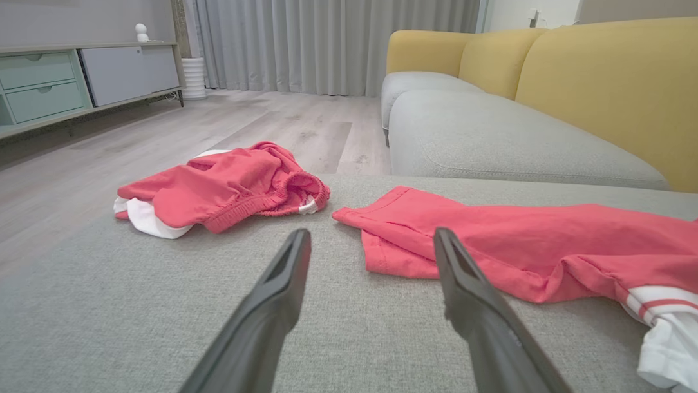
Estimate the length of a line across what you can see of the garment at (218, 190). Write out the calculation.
Real size: about 22.1 cm
Endpoints: (115, 212), (306, 172)
Apparent size = sqrt((306 - 115)^2 + (212 - 172)^2) = 195 px
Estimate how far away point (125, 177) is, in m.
1.337
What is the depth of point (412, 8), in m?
3.315
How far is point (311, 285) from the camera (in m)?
0.242
